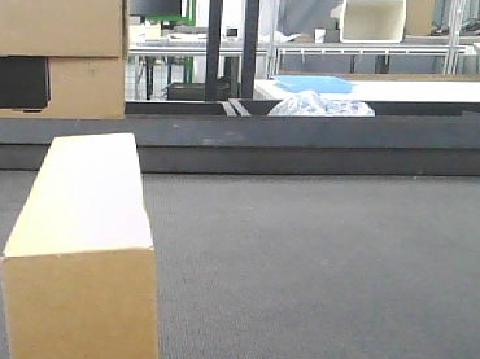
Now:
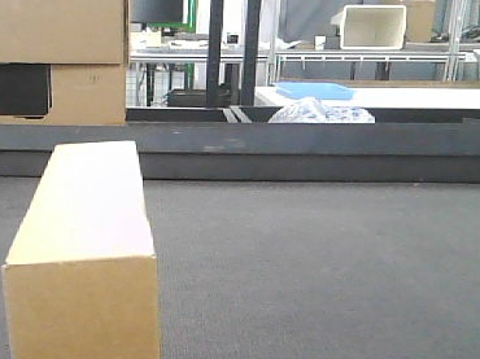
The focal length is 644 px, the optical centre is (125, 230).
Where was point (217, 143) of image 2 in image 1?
[216, 136]
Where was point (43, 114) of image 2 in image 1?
[42, 107]
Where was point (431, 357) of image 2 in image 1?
[430, 349]
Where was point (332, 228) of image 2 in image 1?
[331, 221]
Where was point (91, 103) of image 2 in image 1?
[90, 96]
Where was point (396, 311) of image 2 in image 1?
[395, 304]
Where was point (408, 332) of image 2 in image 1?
[406, 325]
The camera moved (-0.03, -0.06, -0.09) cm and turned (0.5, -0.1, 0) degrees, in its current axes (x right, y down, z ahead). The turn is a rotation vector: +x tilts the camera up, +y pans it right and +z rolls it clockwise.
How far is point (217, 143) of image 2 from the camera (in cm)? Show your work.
In image 1: (216, 136)
Lens distortion: small
Without the rotation = (216, 136) rotated by (-0.5, 0.1, 0) degrees = (217, 142)
Shift in y = 142 − 143 = -1 px, too small to triangulate
Depth ≈ 91.4 cm
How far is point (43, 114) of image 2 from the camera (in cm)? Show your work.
In image 1: (42, 107)
Lens distortion: small
Without the rotation = (42, 107) rotated by (-0.5, 0.1, 0) degrees = (43, 113)
Shift in y = 113 − 114 = -1 px, too small to triangulate
Depth ≈ 93.7 cm
